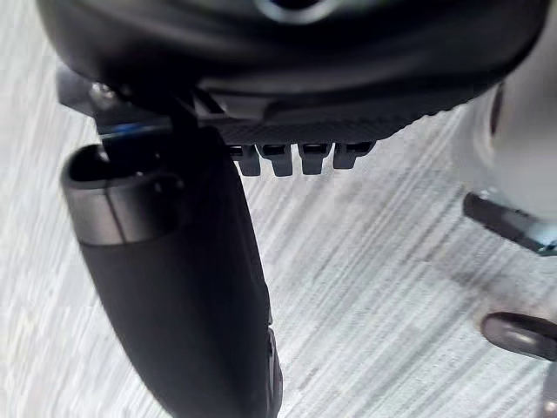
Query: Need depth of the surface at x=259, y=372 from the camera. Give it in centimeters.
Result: 6.2 centimeters
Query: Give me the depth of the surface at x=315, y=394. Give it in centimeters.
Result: 63.5 centimeters
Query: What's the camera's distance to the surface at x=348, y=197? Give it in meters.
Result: 0.598 meters
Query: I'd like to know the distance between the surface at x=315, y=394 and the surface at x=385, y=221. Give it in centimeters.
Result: 45.4 centimeters
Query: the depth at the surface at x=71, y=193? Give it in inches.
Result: 1.7 inches
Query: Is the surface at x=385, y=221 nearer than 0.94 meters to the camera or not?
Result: yes
